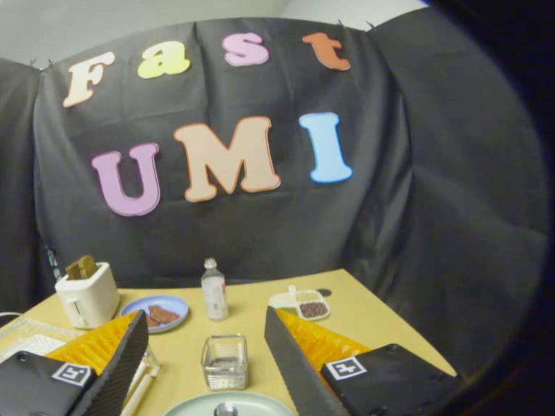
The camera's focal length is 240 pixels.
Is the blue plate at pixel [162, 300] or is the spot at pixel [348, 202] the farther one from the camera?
The spot at pixel [348, 202], I'd say.

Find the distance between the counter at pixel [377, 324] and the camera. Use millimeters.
Somewhere near 485 millimeters.

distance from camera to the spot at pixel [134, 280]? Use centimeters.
Around 85.1 centimeters.

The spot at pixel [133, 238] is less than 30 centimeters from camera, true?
No.

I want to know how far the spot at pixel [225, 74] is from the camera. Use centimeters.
Approximately 85.2 centimeters.

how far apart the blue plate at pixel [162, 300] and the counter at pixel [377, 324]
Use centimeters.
Looks like 63.8 centimeters.

